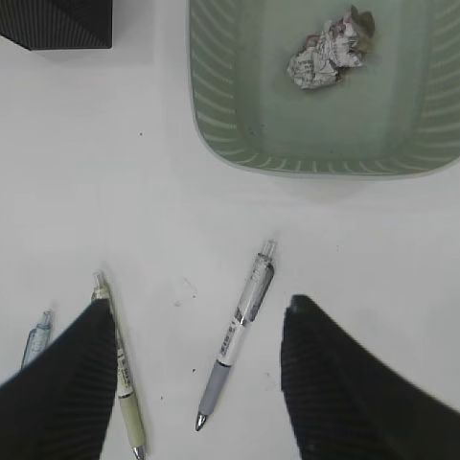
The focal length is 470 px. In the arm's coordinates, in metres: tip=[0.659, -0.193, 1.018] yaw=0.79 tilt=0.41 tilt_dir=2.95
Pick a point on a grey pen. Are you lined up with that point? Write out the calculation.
Grey pen: pixel (37, 342)
Going straight down, the gripper lands at: (263, 219)
Gap right in the picture ≈ -0.177 m
Gap up in the picture ≈ -0.100 m
Picture right, in the arm's axes = (cos(yaw), sin(yaw)) = (cos(0.79), sin(0.79)) = (0.704, 0.710)
Picture up, in the arm's axes = (-sin(yaw), cos(yaw)) = (-0.710, 0.704)
Move = gap right · picture right + gap up · picture up = -0.177 · (0.704, 0.710) + (-0.100) · (-0.710, 0.704) = (-0.054, -0.196) m
New position = tip + move = (0.659, -0.193) + (-0.054, -0.196) = (0.605, -0.389) m
Length of the move = √((-0.054)² + (-0.196)²) = 0.203 m
Lined up (within 0.02 m)? 0.203 ≥ 0.02, so no
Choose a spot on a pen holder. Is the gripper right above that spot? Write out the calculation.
Pen holder: pixel (39, 24)
Going straight down, the gripper lands at: (263, 219)
Gap right in the picture ≈ -0.141 m
Gap up in the picture ≈ 0.129 m
Picture right, in the arm's axes = (cos(yaw), sin(yaw)) = (cos(0.79), sin(0.79)) = (0.704, 0.710)
Picture up, in the arm's axes = (-sin(yaw), cos(yaw)) = (-0.710, 0.704)
Move = gap right · picture right + gap up · picture up = -0.141 · (0.704, 0.710) + 0.129 · (-0.710, 0.704) = (-0.191, -0.009) m
New position = tip + move = (0.659, -0.193) + (-0.191, -0.009) = (0.468, -0.202) m
Length of the move = √((-0.191)² + (-0.009)²) = 0.191 m
Lined up (within 0.02 m)? 0.191 ≥ 0.02, so no
